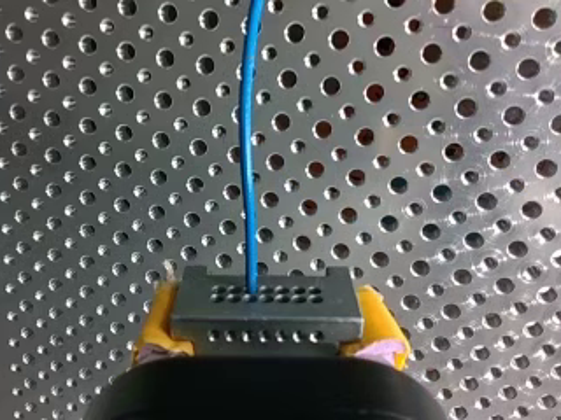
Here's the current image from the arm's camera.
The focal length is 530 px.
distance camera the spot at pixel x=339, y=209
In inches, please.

Looks like 10.4 in.

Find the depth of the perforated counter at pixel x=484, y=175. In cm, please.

Around 24.7 cm.

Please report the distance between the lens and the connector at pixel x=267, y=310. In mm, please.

Depth: 114 mm.

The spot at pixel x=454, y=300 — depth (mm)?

270 mm.

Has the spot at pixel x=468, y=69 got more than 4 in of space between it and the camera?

Yes.

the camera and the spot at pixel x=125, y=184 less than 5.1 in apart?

No.

